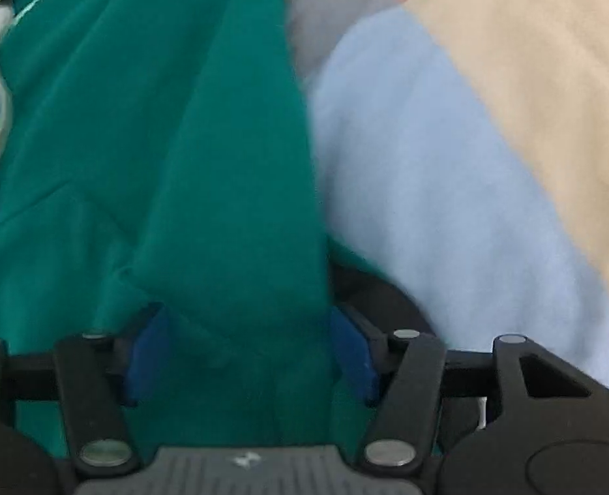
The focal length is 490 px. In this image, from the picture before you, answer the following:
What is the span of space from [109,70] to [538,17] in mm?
219

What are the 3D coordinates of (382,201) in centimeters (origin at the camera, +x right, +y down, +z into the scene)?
(3.2, -1.9, 19.8)

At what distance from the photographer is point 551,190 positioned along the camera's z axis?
17.7 cm

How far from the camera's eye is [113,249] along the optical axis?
0.183m

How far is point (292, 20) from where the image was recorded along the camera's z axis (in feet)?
0.833

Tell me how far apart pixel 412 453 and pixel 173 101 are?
7.25 inches

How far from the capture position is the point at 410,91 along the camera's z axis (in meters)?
0.212

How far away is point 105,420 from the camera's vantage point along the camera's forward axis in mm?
63

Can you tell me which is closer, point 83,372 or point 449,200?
point 83,372

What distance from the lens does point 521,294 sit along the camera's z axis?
16.7 centimetres

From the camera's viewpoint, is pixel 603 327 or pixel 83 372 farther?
pixel 603 327

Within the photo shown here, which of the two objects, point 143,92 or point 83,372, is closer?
point 83,372

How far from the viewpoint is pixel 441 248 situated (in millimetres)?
182

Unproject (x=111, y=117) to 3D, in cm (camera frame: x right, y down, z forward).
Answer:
(-8.6, -5.7, 19.7)

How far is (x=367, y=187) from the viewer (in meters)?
0.202

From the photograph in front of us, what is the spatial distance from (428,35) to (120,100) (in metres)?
0.154

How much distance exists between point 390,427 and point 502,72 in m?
0.191

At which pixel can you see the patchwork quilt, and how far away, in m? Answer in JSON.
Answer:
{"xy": [534, 69], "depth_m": 0.199}
